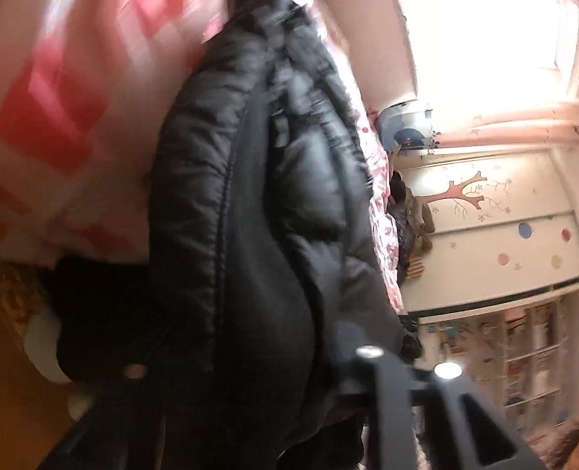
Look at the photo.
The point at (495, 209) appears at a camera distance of 1.6 meters.
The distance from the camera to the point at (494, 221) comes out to 1.6 meters.
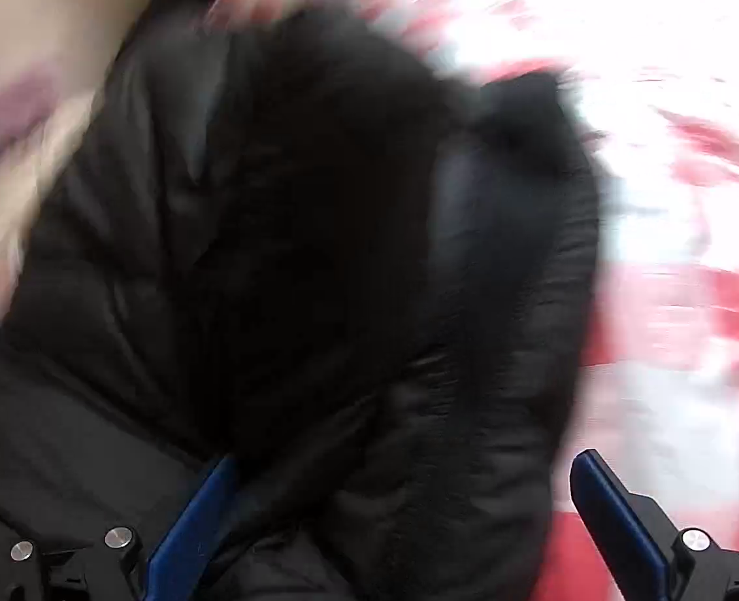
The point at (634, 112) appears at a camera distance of 0.2 meters.
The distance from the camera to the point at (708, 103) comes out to 0.2 meters.
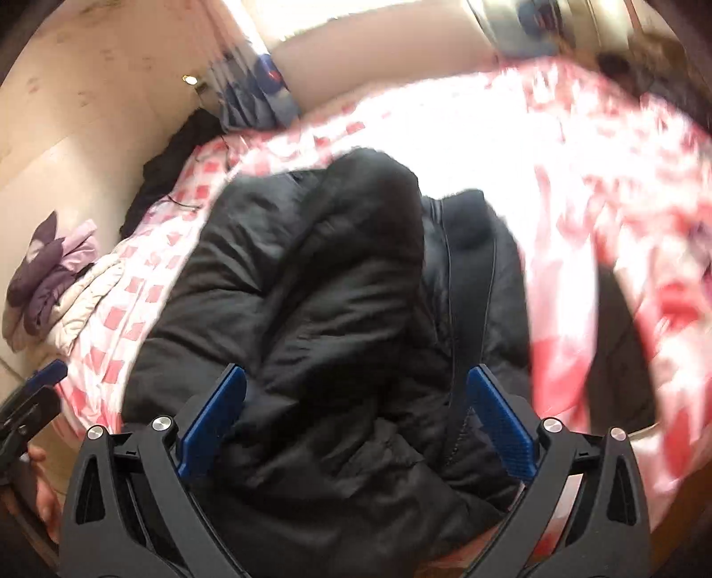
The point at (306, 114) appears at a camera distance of 1.0 meters.
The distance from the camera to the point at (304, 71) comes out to 0.8 meters.
